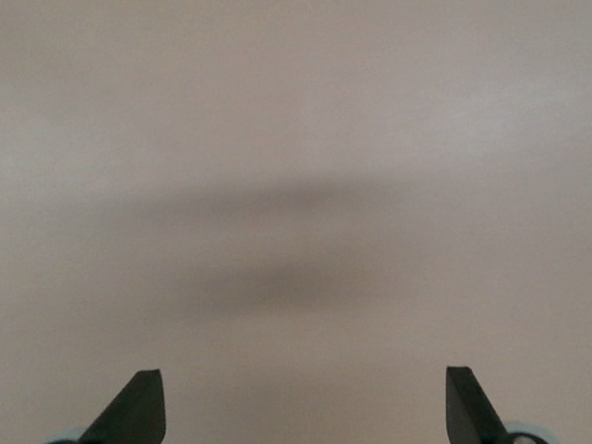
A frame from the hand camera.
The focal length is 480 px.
I want to know how far the point at [273, 270] is from the camera. I need it in mm. 481 mm.
Give me the direct distance from the point at [19, 215] to the point at [506, 391]. I need it in mm. 526 mm.
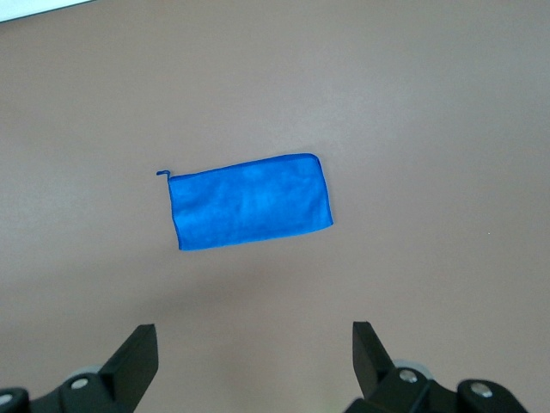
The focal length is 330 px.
I want to know how far the point at [423, 360] is from the camera. I need it in mm. 659 mm.
Give me the direct distance from the point at [423, 360] to the point at [22, 112]. I need it in mm. 913 mm.
